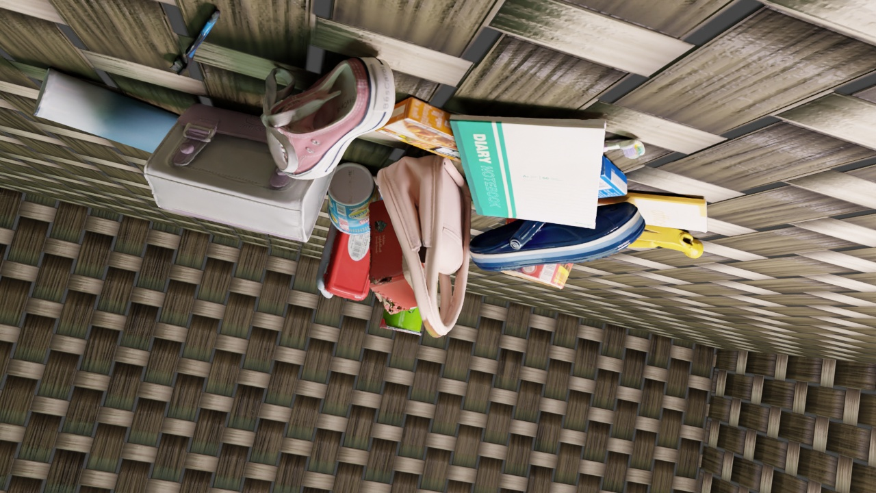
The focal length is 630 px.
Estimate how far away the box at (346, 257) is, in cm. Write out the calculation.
Edge pixels: (333, 223), (333, 297)
Real size across the line of sight ≈ 12.8 cm
Apparent size = 297 − 223 = 74 px
Depth = focal length × real size / apparent size = 630 × 12.8 / 74 = 109.0 cm
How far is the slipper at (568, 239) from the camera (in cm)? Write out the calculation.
Edge pixels: (471, 254), (646, 224)
Real size across the line of sight ≈ 24.2 cm
Apparent size = √((646 − 471)² + (254 − 224)²) = 178 px
Depth = focal length × real size / apparent size = 630 × 24.2 / 178 = 85.7 cm
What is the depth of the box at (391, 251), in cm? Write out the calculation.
Edge pixels: (370, 204), (401, 311)
Real size across the line of sight ≈ 16.4 cm
Apparent size = √((401 − 370)² + (311 − 204)²) = 111 px
Depth = focal length × real size / apparent size = 630 × 16.4 / 111 = 93.1 cm
